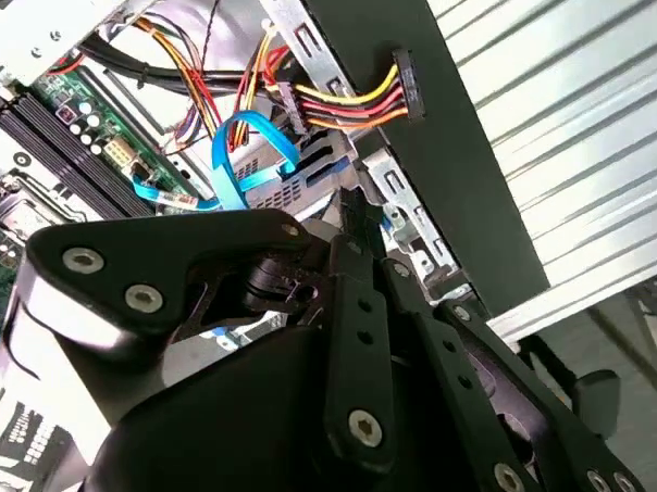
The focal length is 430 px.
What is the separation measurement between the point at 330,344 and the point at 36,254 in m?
0.051

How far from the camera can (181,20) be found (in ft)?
0.933

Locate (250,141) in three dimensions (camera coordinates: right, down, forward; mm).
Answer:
(-60, -81, 331)

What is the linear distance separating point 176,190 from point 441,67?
0.245 meters

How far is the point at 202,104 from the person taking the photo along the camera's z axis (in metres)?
0.250

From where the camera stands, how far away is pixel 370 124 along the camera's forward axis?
0.165 meters

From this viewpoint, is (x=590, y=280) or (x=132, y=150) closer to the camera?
(x=132, y=150)

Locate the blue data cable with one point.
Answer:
(251, 140)

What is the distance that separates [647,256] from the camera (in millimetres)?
468

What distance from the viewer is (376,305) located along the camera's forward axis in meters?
0.095

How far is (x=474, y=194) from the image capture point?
0.645ft

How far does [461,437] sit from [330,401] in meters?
0.024

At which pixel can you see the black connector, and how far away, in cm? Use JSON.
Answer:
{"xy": [403, 80], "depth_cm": 14.9}

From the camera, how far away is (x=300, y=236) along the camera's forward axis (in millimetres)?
115

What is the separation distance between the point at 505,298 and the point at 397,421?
17.8 centimetres

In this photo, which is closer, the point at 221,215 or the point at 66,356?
the point at 66,356

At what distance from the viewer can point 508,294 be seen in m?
0.234

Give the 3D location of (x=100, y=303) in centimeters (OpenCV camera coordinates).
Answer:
(-3.5, 0.9, 6.5)

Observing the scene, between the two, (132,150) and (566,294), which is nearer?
(132,150)
